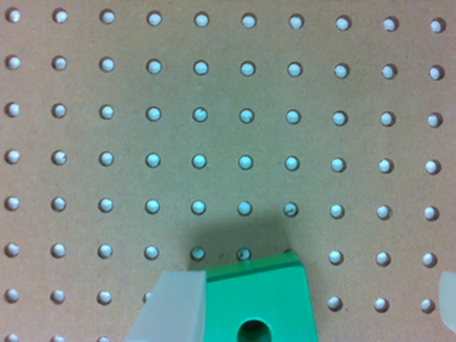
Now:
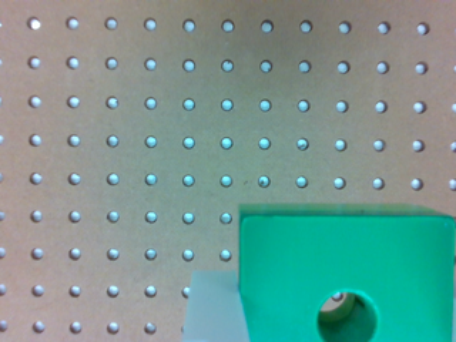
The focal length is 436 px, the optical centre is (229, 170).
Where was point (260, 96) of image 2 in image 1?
[239, 151]
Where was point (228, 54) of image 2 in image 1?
[201, 101]
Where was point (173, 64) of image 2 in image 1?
[134, 112]
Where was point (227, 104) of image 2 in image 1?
[199, 160]
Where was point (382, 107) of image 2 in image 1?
[387, 166]
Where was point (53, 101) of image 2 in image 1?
out of view
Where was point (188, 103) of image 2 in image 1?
[153, 158]
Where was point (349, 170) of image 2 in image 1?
[348, 242]
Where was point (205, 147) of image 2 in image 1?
[174, 213]
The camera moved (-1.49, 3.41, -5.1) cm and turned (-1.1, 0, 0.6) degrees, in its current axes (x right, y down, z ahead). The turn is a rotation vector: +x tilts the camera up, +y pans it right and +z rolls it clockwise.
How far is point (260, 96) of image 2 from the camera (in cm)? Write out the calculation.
In image 1: (239, 151)
Lens distortion: small
Corrected for the turn = (239, 151) rotated by (1.1, 0, -0.6) degrees = (239, 143)
Parallax in y = 143 - 96 = 47 px
Pixels from centre = 143 - 170 = -27 px
Depth = (focal length · move down - pixels from centre · move ahead) / parallax = (436 · 3.41 - (-27) · (-5.1)) / 47 = (1486.76 - 137.7) / 47 = 1349.06 / 47 = 28.7 cm
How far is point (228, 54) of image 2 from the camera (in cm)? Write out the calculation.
In image 1: (201, 101)
Lens distortion: small
Corrected for the turn = (201, 101) rotated by (1.1, 0, -0.6) degrees = (200, 93)
Parallax in y = 93 - 54 = 39 px
Pixels from centre = 93 - 170 = -77 px
Depth = (focal length · move down - pixels from centre · move ahead) / parallax = (436 · 3.41 - (-77) · (-5.1)) / 39 = (1486.76 - 392.7) / 39 = 1094.06 / 39 = 28.1 cm
